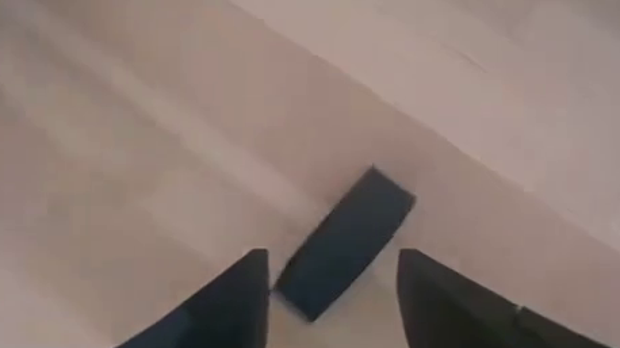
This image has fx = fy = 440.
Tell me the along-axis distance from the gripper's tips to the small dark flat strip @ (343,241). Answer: ~1.9 in
